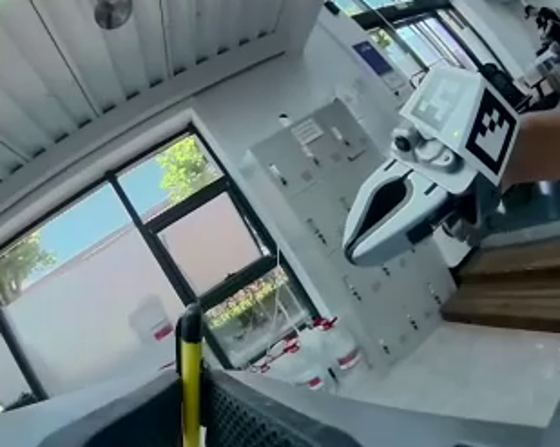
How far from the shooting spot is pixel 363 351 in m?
3.014

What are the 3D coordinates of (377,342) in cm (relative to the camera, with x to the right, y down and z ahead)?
(106.6, 121.5, 280.3)

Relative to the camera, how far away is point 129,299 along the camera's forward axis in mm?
3138

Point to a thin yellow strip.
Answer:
(187,418)

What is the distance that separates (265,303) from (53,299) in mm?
2994

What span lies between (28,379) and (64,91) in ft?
12.510

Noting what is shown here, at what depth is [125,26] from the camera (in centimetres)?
209.7

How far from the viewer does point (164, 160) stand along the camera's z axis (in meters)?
3.656

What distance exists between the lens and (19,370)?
2.450 metres

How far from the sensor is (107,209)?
326.0cm

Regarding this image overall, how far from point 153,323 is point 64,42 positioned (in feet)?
9.459

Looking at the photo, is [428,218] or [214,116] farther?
[214,116]

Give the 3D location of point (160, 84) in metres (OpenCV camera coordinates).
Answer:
(-1.484, -1.905, 3.204)

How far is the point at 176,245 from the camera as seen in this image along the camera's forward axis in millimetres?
3517

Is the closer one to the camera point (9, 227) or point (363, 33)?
point (9, 227)

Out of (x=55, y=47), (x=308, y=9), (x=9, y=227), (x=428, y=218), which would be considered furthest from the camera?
(x=308, y=9)

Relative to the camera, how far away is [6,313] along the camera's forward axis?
249.0 centimetres

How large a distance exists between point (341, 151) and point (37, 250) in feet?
13.829
